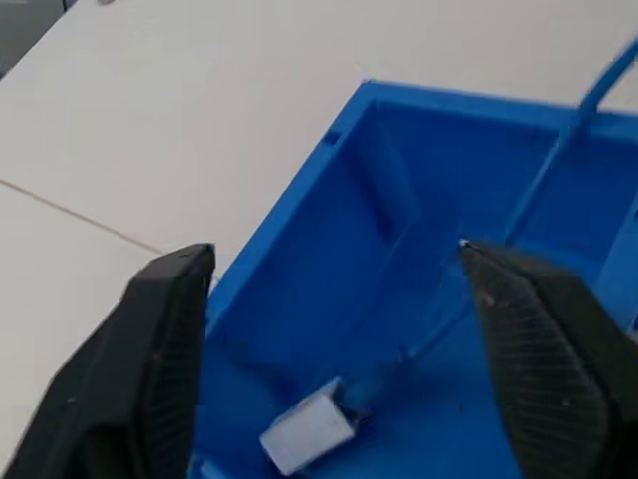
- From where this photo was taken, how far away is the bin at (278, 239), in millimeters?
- about 208 mm
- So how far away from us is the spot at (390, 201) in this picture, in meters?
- about 0.255 m
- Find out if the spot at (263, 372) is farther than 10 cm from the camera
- yes
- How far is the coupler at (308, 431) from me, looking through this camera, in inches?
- about 8.4 in
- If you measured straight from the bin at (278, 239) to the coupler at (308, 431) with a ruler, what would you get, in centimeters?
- about 7.7 cm
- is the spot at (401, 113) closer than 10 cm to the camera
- no
